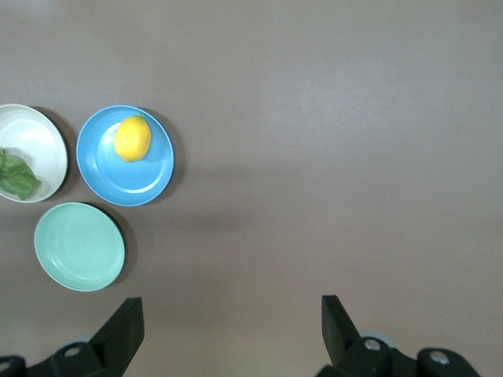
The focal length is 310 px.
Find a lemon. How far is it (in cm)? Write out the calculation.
Location: (134, 137)
Edges: (132, 116), (132, 161)
Size in the image = 161 - 116 = 45 px
Physical size ~ 8.2 cm
Depth = focal length * physical size / size in the image = 310 * 8.2 / 45 = 56.5 cm
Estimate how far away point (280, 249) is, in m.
0.628
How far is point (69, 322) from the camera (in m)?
0.707
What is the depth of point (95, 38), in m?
0.588
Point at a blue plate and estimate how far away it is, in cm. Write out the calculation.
Location: (121, 182)
Edges: (89, 119), (161, 192)
Size in the image = sqrt((161 - 89)**2 + (192 - 119)**2) = 103 px
Physical size ~ 20.0 cm
Depth = focal length * physical size / size in the image = 310 * 20.0 / 103 = 60.2 cm
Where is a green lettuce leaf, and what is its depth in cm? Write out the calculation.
Location: (18, 181)
Edges: (7, 191), (23, 160)
Size in the image = sqrt((23 - 7)**2 + (191 - 160)**2) = 35 px
Physical size ~ 6.8 cm
Depth = focal length * physical size / size in the image = 310 * 6.8 / 35 = 60.2 cm
